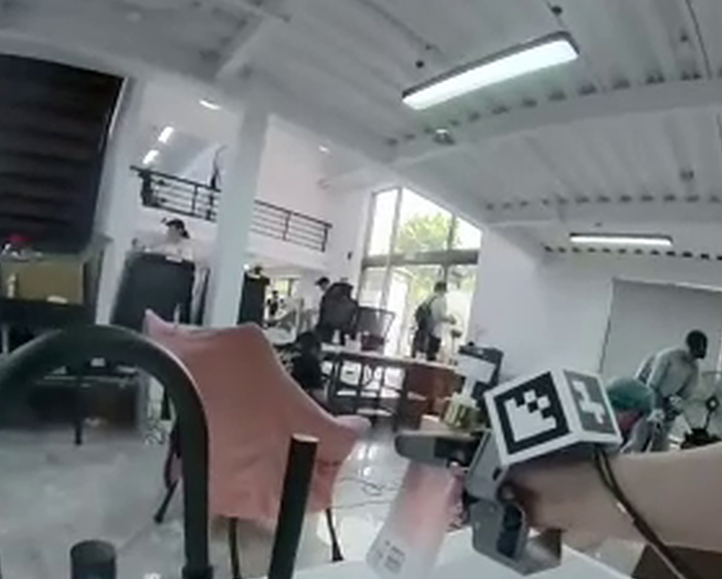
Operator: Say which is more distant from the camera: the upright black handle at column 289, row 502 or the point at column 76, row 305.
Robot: point at column 76, row 305
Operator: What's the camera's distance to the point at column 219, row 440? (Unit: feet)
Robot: 3.3
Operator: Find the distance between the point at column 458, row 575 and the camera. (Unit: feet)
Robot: 1.8
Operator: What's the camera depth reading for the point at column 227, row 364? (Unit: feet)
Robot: 3.1
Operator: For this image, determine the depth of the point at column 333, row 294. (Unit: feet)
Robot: 14.1
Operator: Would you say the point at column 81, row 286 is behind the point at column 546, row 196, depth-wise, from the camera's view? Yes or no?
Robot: no
